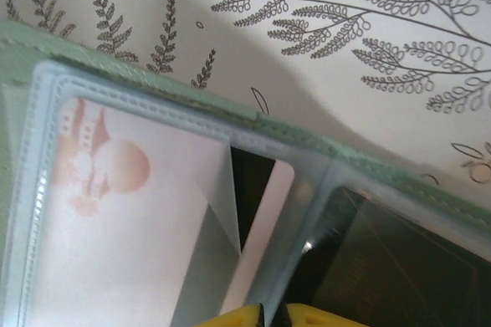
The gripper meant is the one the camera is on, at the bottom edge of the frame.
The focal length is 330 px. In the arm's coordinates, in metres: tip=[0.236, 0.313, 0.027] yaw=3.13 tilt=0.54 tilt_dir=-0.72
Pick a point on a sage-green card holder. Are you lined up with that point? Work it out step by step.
Sage-green card holder: at (421, 265)
Where the gripper would land: (274, 318)
Error right in the picture ≈ 0.038 m
Error up in the picture ≈ 0.020 m
Picture right, in the arm's axes = (cos(yaw), sin(yaw)) = (cos(3.13), sin(3.13)) = (-1.000, 0.012)
Picture up, in the arm's axes = (-sin(yaw), cos(yaw)) = (-0.012, -1.000)
Move = error right × picture right + error up × picture up = 0.038 × (-1.000, 0.012) + 0.020 × (-0.012, -1.000) = (-0.038, -0.020) m
Goal = tip + move = (0.236, 0.313) + (-0.038, -0.020) = (0.198, 0.293) m
Length of the move = √((-0.038)² + (-0.020)²) = 0.043 m
Lined up (within 0.02 m)? 0.043 ≥ 0.02, so no
